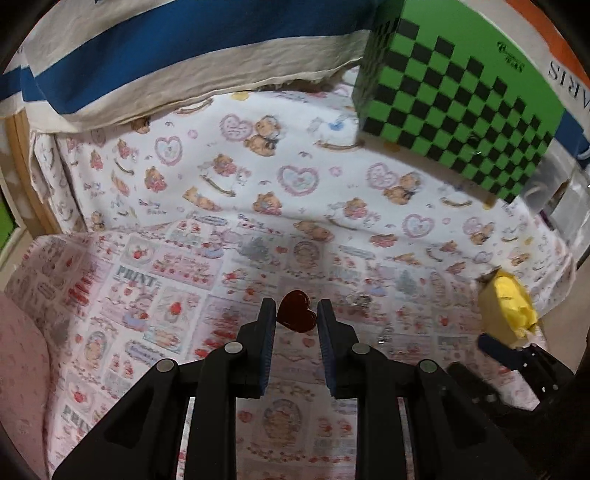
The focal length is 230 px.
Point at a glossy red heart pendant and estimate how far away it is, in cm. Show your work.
Location: (297, 311)
Edge pixels: (290, 329), (307, 295)
Span in the image = √((307 − 290)² + (329 − 295)²) = 38 px
Actual span ≈ 2.2 cm
Depth = focal length × actual span / span in the image = 230 × 2.2 / 38 = 13.3 cm
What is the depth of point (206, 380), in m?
0.061
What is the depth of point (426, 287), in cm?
23.7
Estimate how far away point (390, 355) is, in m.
0.176
